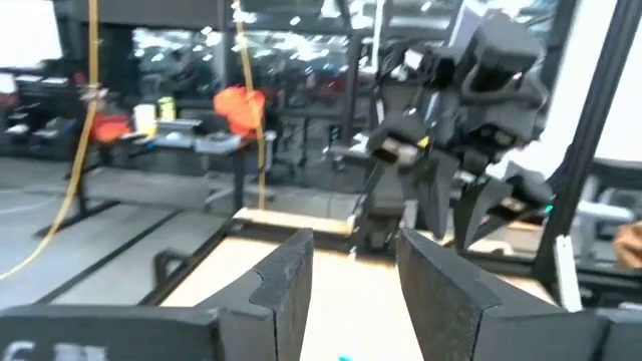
Input: How far is point (383, 78) from where the picture was taken? Reply in plain English.
Output: I'd estimate 0.64 meters.
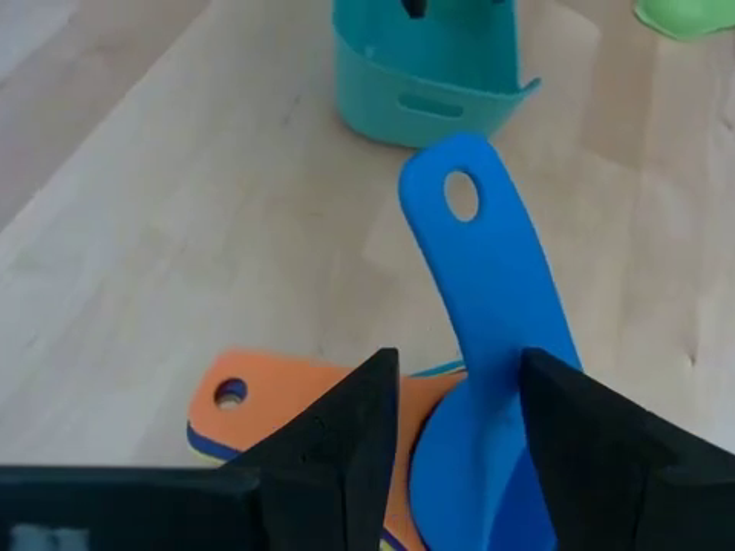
Input: How far is point (120, 175) from where the picture was taken? Reply in plain English.
Output: I'd estimate 0.24 meters.
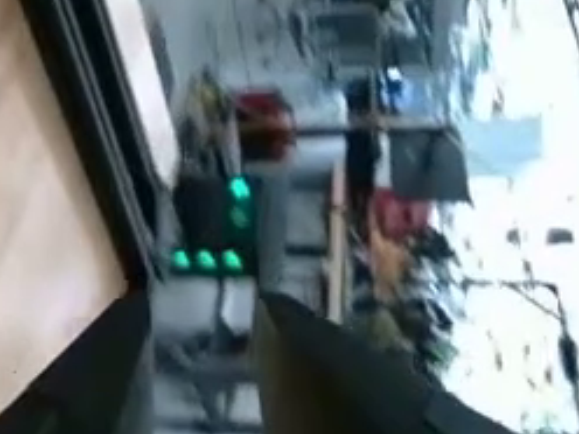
Input: How far is point (358, 374) from where the picture was taken? Reply in plain English.
Output: I'd estimate 0.08 meters.
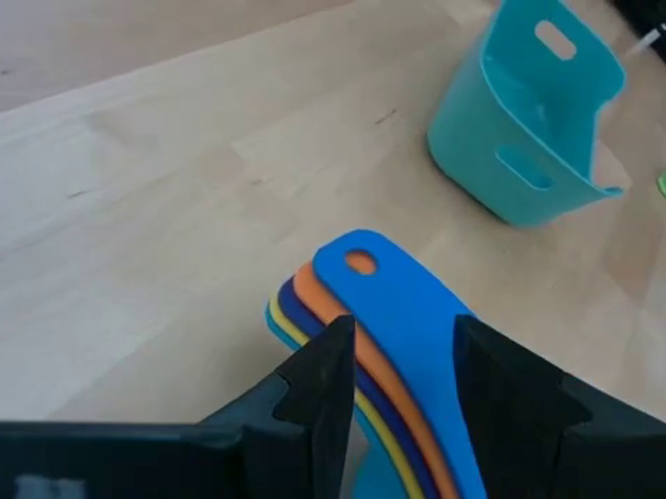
Input: How far is point (214, 135) from where the picture was taken? Reply in plain English.
Output: I'd estimate 0.20 meters.
